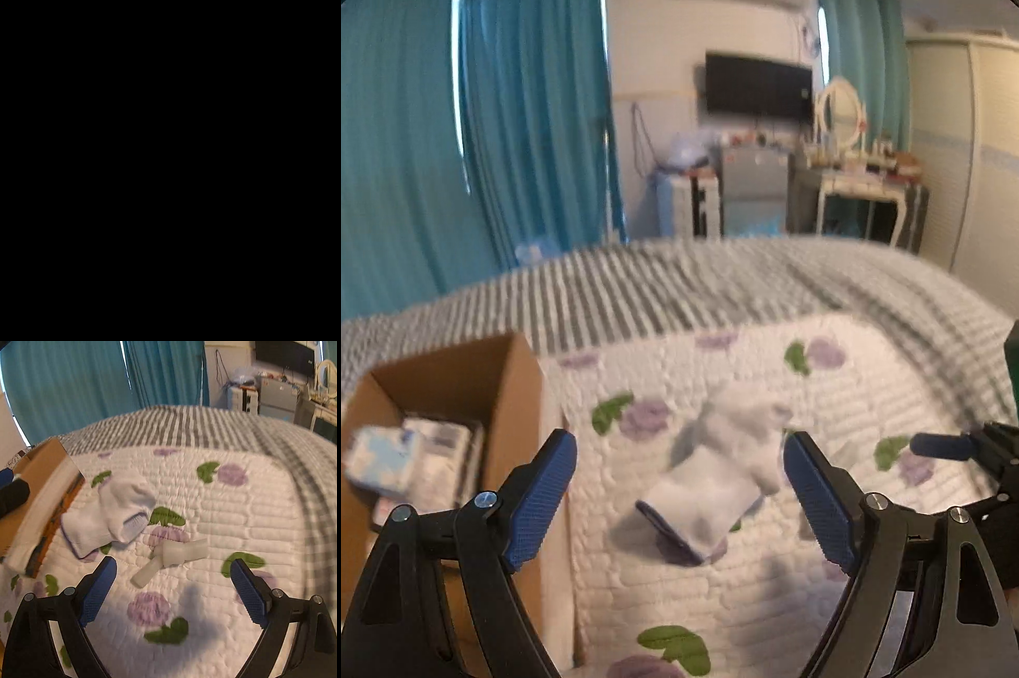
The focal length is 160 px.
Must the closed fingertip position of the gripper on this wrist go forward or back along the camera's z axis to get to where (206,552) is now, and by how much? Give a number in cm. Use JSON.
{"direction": "forward", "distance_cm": 4.3}

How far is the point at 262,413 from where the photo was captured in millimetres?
1127

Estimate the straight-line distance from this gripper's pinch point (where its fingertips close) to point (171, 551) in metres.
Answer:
0.035

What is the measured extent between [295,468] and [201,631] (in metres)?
0.271

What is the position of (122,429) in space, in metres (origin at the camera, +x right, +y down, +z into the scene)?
(-0.129, -0.223, 0.390)

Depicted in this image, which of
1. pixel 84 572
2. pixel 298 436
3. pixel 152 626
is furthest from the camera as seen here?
pixel 298 436

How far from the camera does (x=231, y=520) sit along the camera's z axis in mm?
181

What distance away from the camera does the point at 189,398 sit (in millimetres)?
1618

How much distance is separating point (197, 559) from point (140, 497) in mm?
91

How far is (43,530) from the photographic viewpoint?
0.195m

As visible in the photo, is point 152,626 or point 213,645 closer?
point 213,645

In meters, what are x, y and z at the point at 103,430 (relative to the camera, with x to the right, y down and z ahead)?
(-0.198, -0.237, 0.411)

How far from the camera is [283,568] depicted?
13.3 centimetres

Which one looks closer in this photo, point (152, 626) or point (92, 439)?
point (152, 626)

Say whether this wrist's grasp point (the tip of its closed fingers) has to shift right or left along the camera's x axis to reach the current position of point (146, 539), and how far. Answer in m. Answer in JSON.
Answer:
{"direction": "left", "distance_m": 0.032}

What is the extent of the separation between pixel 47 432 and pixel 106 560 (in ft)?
4.071

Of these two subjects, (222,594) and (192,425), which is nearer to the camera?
(222,594)

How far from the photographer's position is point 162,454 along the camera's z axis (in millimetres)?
257

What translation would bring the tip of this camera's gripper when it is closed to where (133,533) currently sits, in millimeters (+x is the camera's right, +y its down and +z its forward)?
(-45, -14, 49)

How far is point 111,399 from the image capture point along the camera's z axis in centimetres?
129.5

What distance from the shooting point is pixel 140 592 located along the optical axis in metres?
0.155

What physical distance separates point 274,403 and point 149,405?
1.510 meters

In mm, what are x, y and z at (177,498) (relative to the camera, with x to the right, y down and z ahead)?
(12, -15, 211)

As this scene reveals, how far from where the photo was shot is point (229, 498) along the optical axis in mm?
194

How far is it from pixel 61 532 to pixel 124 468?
15.4cm

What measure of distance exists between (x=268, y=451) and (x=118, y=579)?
1.056ft

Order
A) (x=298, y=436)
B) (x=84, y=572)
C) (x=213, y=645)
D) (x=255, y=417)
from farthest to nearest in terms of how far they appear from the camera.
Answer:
(x=255, y=417), (x=298, y=436), (x=84, y=572), (x=213, y=645)
